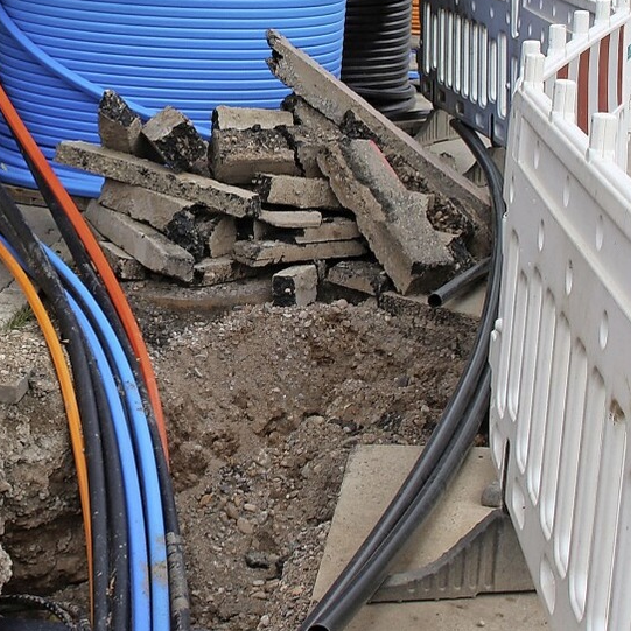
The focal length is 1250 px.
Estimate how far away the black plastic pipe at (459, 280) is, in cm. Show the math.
Opposite edges: (428, 304), (490, 267)
Physical size ≈ 32.3 cm
Size in pixels = √((490 − 428)² + (304 − 267)²) = 72 px
Depth = focal length × physical size / size in pixels = 1250 × 32.3 / 72 = 560.8 cm
